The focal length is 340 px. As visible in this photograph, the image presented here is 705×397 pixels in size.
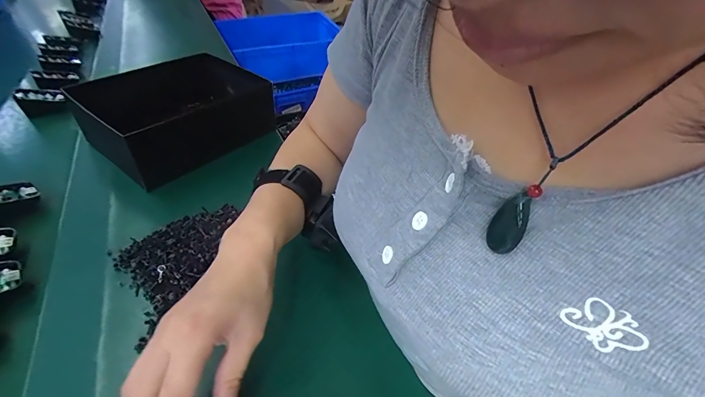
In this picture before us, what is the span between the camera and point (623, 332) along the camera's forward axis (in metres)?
0.142

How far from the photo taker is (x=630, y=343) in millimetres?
140

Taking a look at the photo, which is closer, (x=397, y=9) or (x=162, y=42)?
(x=397, y=9)

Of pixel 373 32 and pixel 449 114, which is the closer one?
pixel 449 114

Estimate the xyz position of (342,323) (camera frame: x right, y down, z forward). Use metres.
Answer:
(-0.010, 0.120, 0.323)

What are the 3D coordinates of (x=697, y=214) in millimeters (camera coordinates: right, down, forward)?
(120, 6, 116)

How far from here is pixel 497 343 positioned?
0.543 ft

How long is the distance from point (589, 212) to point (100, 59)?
3.151ft

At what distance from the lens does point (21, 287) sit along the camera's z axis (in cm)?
32.3

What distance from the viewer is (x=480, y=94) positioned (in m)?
0.180

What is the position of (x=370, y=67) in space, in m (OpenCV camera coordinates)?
(0.014, -0.106, 0.273)

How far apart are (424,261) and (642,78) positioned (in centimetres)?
12.7

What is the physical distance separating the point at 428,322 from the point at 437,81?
5.53 inches

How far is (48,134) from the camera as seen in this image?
581 millimetres

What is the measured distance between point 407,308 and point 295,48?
1.289 metres

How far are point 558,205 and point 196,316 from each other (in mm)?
211

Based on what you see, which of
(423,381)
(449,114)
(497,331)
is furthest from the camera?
(423,381)

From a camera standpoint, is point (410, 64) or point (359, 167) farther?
point (359, 167)

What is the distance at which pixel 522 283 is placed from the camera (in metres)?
0.162

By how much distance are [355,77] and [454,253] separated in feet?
0.581

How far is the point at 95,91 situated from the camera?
46.7cm

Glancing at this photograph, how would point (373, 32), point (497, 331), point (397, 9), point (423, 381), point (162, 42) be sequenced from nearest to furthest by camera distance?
point (497, 331) → point (397, 9) → point (373, 32) → point (423, 381) → point (162, 42)

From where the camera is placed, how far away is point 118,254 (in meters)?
0.356
